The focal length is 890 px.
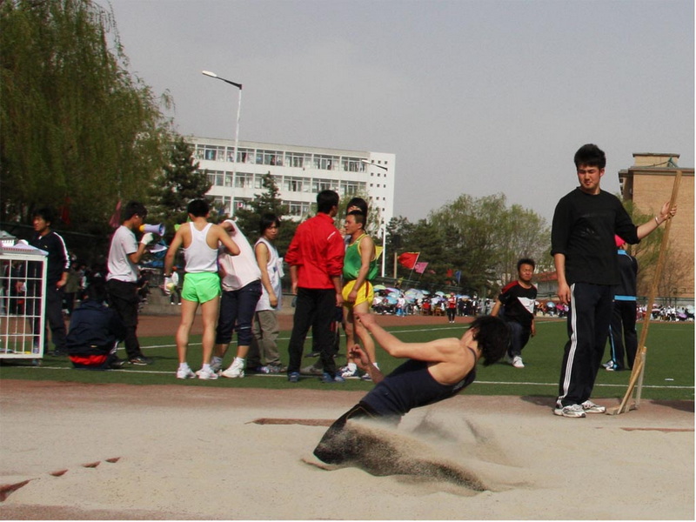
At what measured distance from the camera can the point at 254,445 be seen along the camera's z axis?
5625 mm

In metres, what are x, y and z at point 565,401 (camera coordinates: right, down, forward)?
(1.81, 1.17, 7.45)

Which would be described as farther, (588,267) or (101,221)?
(101,221)

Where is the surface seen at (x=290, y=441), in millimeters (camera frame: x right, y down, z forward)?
(-375, 1170, 5777)

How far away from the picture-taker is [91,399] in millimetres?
7938

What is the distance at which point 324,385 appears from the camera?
30.7 feet

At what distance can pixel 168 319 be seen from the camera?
1193 inches

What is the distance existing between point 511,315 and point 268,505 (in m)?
9.21

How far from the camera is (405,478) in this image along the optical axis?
188 inches

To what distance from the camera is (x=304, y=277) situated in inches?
374

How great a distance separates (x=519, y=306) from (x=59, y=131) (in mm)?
15615

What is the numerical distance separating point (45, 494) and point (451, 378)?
234 cm

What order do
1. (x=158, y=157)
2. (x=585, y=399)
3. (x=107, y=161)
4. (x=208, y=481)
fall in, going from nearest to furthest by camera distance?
(x=208, y=481) → (x=585, y=399) → (x=107, y=161) → (x=158, y=157)

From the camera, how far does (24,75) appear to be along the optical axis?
23141mm

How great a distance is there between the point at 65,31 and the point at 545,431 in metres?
21.5

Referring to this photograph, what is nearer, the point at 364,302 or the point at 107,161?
the point at 364,302

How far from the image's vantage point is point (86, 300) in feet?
36.4

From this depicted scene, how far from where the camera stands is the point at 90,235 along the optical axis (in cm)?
3475

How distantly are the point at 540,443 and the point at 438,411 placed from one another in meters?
1.47

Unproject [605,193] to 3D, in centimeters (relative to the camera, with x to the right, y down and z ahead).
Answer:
(227, -59, 786)

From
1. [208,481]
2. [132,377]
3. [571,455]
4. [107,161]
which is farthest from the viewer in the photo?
[107,161]

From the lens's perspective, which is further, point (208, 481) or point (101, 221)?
point (101, 221)

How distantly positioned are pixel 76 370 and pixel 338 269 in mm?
3520
